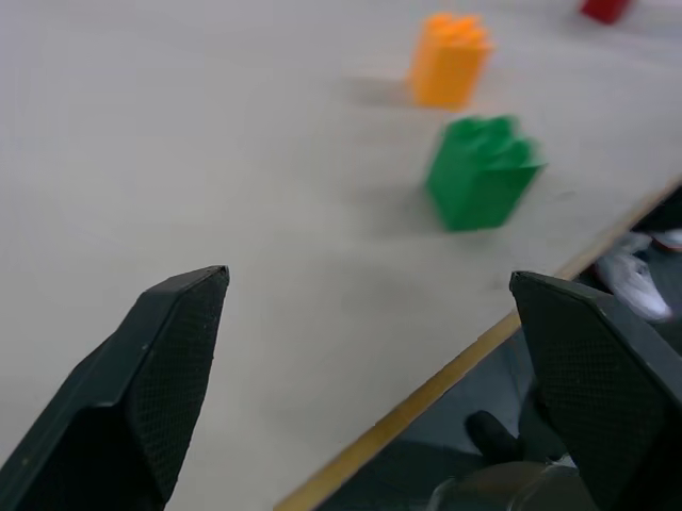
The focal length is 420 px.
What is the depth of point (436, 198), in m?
0.20
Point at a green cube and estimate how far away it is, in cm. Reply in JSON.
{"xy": [484, 165], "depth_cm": 17.3}
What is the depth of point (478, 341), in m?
0.15
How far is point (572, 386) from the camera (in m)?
0.08
